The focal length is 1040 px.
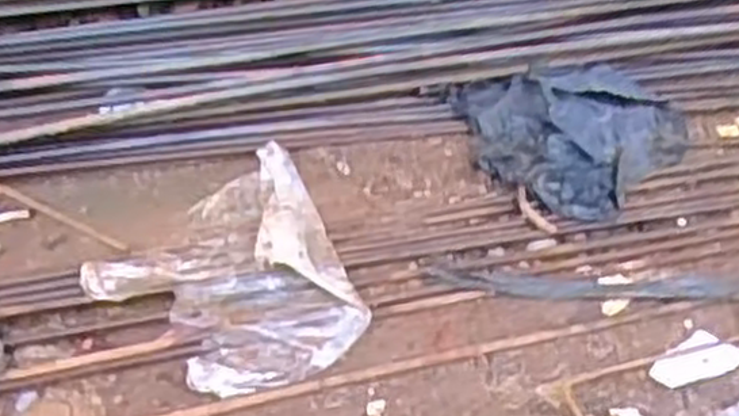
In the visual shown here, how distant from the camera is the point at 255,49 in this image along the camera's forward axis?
1029 millimetres

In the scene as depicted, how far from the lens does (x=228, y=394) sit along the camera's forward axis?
2.485 feet

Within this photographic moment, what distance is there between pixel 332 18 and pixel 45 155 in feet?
1.076

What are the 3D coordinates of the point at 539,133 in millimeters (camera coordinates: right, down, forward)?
(160, -70, 977)

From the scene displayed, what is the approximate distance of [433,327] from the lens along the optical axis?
2.678 ft

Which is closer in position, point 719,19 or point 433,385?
point 433,385

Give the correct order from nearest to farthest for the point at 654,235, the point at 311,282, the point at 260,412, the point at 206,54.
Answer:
1. the point at 260,412
2. the point at 311,282
3. the point at 654,235
4. the point at 206,54

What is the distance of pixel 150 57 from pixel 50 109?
11.2cm

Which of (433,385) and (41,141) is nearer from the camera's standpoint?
(433,385)

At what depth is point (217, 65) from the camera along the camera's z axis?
1.009 meters

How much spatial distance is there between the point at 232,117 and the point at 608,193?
35.0 cm

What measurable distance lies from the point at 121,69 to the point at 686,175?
0.546 m

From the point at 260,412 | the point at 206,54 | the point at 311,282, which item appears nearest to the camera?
the point at 260,412

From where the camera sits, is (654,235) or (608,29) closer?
(654,235)

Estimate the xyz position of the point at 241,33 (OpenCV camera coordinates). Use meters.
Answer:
(-0.128, -0.175, 1.042)

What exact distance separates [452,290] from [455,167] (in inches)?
5.96

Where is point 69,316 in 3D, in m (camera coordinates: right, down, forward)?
(-0.234, 0.085, 0.806)

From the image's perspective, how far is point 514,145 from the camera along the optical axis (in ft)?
3.178

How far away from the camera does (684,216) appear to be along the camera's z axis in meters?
0.938

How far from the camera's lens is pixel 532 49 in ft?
3.413

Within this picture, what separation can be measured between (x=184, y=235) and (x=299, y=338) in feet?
0.485

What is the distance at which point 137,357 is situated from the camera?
784mm

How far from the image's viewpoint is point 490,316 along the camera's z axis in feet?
2.723
